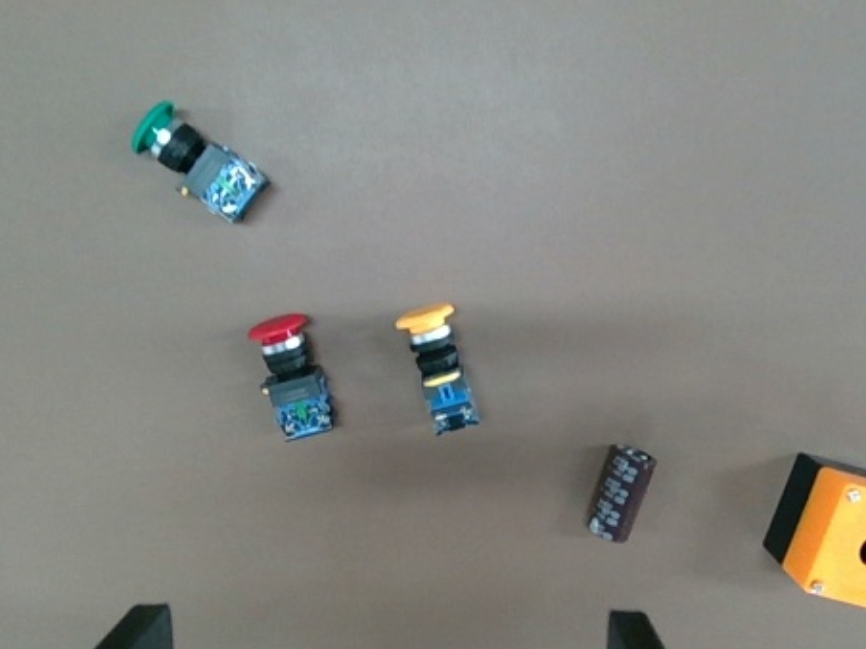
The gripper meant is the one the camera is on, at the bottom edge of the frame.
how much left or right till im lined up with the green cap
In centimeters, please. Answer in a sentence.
Relative to the jaws, the side-to-side position of the green cap is 15.8 centimeters left.

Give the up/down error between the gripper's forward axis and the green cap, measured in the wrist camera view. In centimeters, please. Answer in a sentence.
In the gripper frame, the vertical correction needed to align with the green cap is 17.1 centimeters up.

